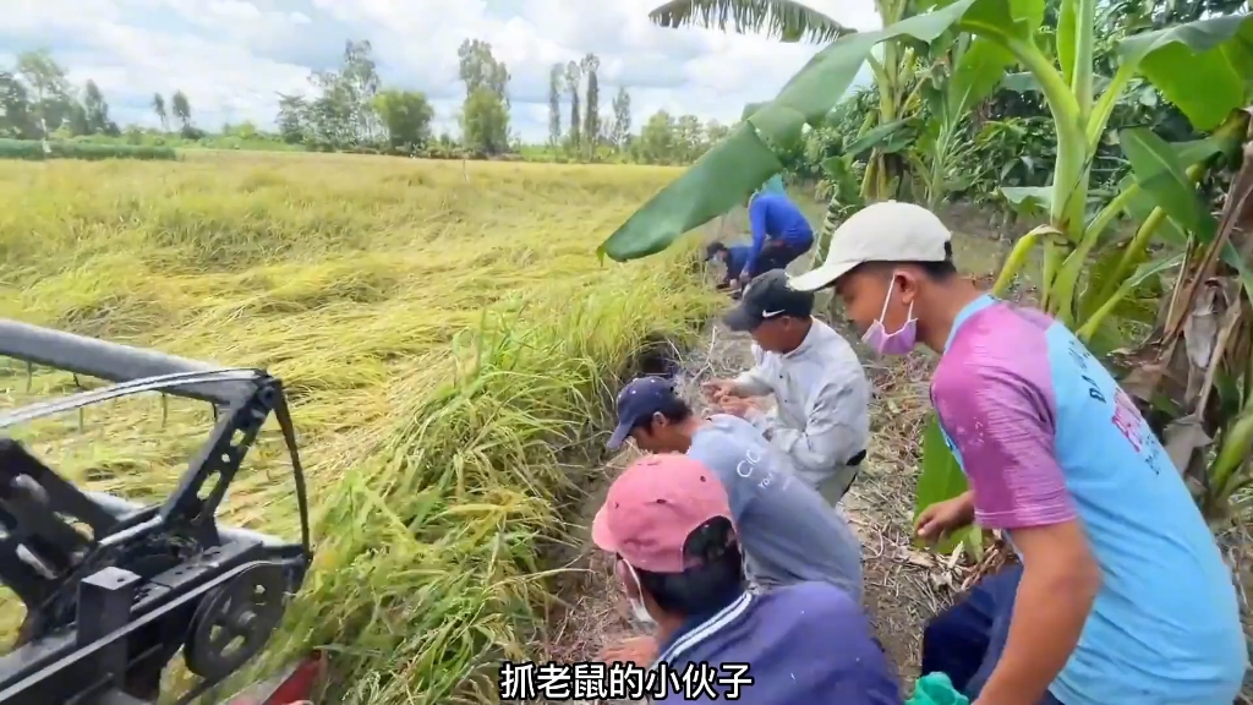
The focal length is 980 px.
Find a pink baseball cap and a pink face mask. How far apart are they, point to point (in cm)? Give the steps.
Pink baseball cap: pixel (658, 511), depth: about 143.7 cm
Pink face mask: pixel (896, 338), depth: about 154.5 cm
Gap across the image: about 45.6 cm
Depth gap = 154.5 - 143.7 = 10.8 cm
Distance = sqrt(gap across the image^2 + depth gap^2) = sqrt(45.6^2 + 10.8^2) = 46.9 cm
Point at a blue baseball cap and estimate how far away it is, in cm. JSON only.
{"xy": [640, 404], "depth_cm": 217.9}
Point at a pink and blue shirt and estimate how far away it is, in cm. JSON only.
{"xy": [1104, 485], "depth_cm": 135.3}
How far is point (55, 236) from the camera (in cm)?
218.3
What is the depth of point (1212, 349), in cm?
199.4
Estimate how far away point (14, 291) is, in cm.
210.2
